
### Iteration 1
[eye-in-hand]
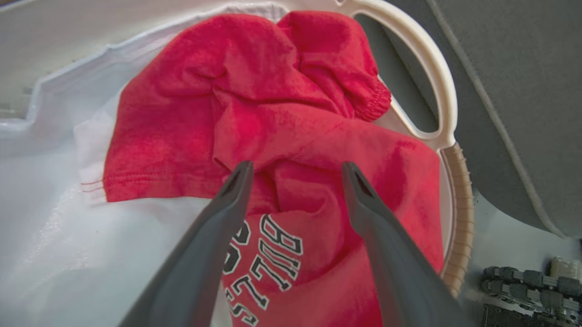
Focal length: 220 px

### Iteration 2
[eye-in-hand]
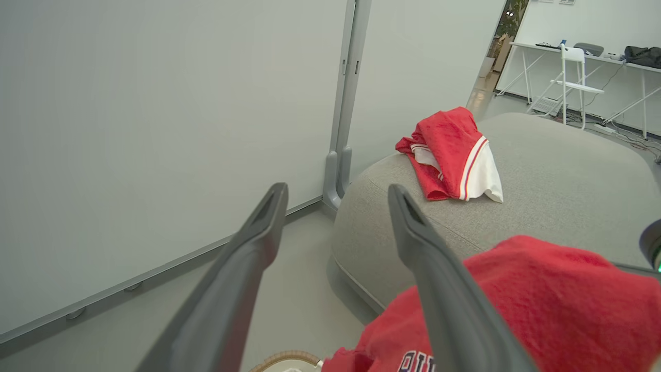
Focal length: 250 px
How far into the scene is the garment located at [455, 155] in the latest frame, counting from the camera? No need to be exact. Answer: about 0.44 m
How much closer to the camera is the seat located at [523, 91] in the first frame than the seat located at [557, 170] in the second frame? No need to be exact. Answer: 0.31 m

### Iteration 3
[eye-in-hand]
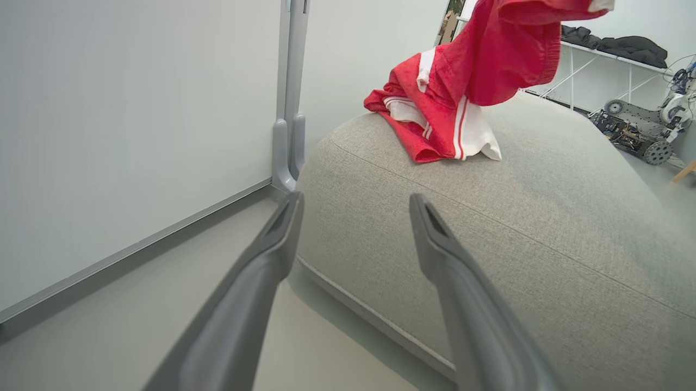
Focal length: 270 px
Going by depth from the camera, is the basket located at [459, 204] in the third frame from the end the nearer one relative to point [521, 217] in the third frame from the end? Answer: yes
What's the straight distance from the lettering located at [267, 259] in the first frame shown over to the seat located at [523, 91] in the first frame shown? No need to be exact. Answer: about 0.29 m
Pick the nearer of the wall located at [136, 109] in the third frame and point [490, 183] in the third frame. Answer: point [490, 183] in the third frame
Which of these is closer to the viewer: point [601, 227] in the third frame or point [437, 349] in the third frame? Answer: point [601, 227] in the third frame
